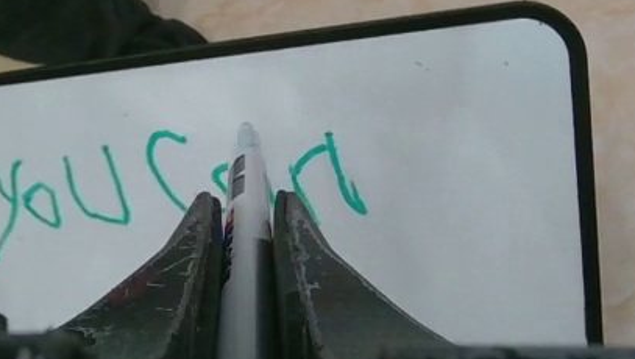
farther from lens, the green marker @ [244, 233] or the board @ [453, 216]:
board
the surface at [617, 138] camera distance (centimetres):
41
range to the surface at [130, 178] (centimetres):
28
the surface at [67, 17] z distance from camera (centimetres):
48
